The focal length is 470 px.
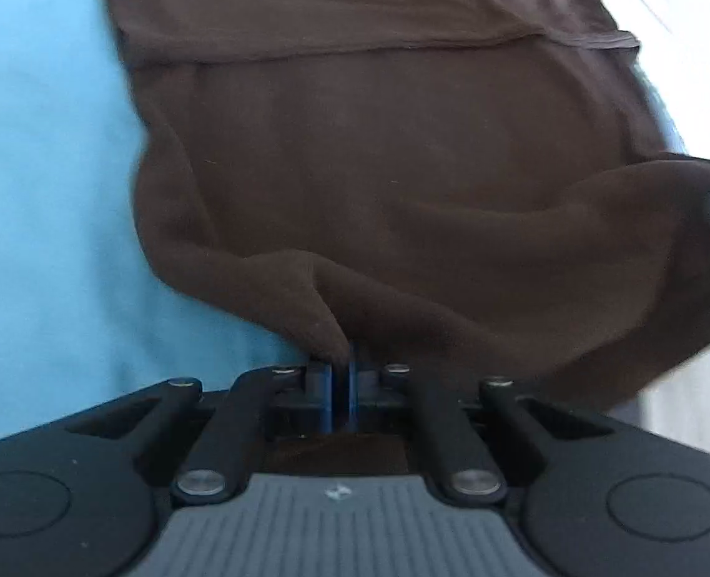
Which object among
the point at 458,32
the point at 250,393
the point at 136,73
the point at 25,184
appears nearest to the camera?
the point at 250,393

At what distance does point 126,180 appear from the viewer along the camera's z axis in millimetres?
173

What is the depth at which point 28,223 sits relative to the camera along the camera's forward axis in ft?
0.509

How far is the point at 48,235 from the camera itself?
156 millimetres

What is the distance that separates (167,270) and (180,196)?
0.102ft

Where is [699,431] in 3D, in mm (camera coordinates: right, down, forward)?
(199, 88, 206)

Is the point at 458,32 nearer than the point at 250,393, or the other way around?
the point at 250,393

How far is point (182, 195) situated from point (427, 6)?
19.6 cm

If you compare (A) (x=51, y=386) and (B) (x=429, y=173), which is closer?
(A) (x=51, y=386)

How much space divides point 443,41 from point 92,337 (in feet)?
0.767

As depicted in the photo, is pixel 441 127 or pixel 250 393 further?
pixel 441 127

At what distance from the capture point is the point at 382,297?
6.25 inches

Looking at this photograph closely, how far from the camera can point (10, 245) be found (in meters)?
0.150

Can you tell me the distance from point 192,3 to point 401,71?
121 mm

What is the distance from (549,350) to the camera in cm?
15.9

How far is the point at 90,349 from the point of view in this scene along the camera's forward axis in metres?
0.144

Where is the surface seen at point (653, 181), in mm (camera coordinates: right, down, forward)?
(138, -45, 178)

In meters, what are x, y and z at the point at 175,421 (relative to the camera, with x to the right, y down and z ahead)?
(-0.032, 0.025, 0.078)

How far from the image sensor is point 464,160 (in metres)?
0.210

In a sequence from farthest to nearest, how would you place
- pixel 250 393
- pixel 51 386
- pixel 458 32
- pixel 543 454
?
pixel 458 32 > pixel 51 386 > pixel 250 393 > pixel 543 454

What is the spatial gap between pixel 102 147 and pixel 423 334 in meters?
0.156

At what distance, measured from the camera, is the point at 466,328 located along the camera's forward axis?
15.8cm

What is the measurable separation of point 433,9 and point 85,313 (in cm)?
25.5
